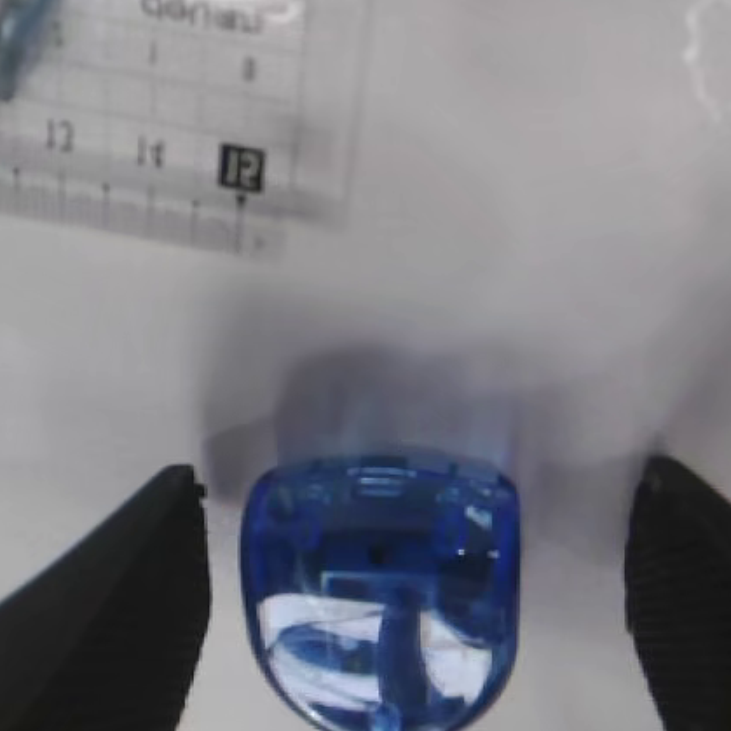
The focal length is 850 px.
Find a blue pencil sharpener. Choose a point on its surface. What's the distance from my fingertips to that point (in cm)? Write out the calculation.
Where the fingertips would meet: at (412, 487), depth ≈ 12.1 cm
Blue pencil sharpener: at (379, 559), depth ≈ 11.0 cm
Ahead = object depth − fingertip depth = 11.0 − 12.1 = -1.1 cm
Right of the fingertips ≈ -0.4 cm
Down from the fingertips ≈ 0.7 cm
Total distance = √(ahead² + right² + down²) = √((-1.1)² + (-0.4)² + 0.7²) = 1.4 cm
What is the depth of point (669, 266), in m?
0.106
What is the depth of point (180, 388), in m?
0.120
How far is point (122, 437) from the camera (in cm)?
12.5
